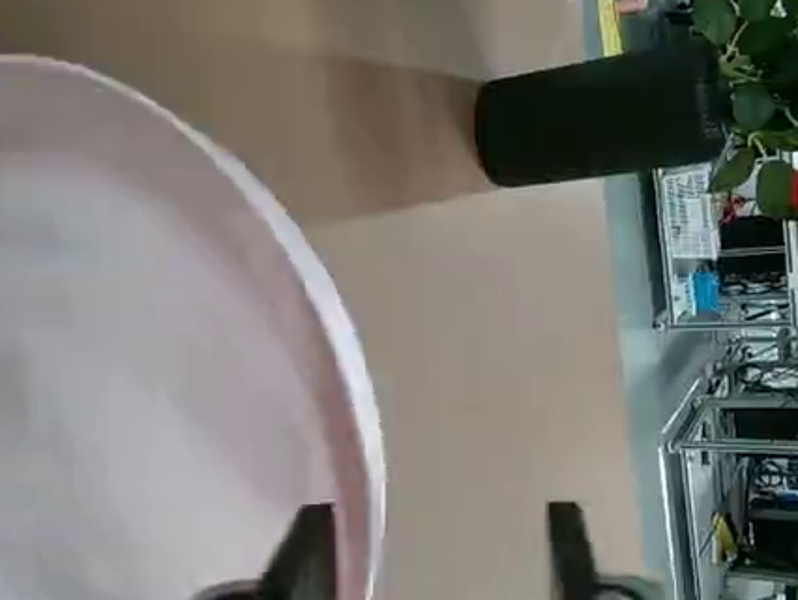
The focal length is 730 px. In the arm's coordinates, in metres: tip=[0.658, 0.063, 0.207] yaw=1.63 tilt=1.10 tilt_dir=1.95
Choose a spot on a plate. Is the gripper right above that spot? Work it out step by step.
Plate: pixel (94, 366)
Going straight down, the gripper lands at: (268, 512)
Gap right in the image ≈ -0.020 m
Gap up in the image ≈ 0.036 m
Image right, in the arm's axes = (cos(yaw), sin(yaw)) = (cos(1.63), sin(1.63)) = (-0.059, 0.998)
Image up, in the arm's axes = (-sin(yaw), cos(yaw)) = (-0.998, -0.059)
Move = gap right × image right + gap up × image up = -0.020 × (-0.059, 0.998) + 0.036 × (-0.998, -0.059) = (-0.035, -0.022) m
Goal = tip + move = (0.658, 0.063) + (-0.035, -0.022) = (0.623, 0.041) m
Distance to move = √((-0.035)² + (-0.022)²) = 0.041 m
Lined up (within 0.02 m)? 0.041 ≥ 0.02, so no
